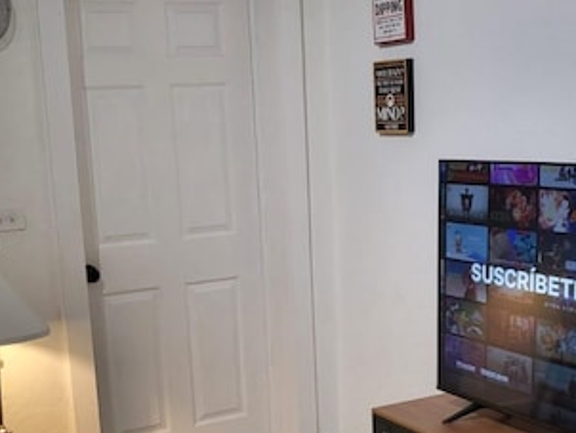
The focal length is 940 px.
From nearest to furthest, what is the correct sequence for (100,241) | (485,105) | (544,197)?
(544,197) → (485,105) → (100,241)

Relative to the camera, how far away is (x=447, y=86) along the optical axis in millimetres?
3244

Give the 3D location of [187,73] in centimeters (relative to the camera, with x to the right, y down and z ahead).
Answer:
(-40, -57, 385)

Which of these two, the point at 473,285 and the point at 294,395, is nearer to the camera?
the point at 473,285

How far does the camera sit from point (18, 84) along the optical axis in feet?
11.0

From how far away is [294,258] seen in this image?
154 inches

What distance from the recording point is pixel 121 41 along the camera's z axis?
147 inches

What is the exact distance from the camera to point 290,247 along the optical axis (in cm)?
390

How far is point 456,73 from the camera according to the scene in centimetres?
319

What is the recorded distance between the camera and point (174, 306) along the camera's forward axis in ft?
12.8

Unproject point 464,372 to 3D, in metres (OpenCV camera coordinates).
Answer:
(0.55, 0.49, 2.89)

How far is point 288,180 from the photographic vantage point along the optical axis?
388cm

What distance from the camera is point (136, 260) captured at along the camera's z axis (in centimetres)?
380

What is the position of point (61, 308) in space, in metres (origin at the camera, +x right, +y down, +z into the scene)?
(-0.83, 0.34, 3.44)

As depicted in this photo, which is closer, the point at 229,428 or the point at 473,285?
the point at 473,285

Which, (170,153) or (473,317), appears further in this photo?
(170,153)

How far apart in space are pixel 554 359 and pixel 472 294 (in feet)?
1.18

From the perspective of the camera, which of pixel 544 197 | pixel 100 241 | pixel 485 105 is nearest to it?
pixel 544 197

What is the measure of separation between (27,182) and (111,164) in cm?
42

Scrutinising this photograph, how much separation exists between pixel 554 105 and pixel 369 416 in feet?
5.32

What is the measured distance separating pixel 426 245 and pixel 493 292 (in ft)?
2.20

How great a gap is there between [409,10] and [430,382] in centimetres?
134

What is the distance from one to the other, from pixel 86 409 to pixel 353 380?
3.68ft
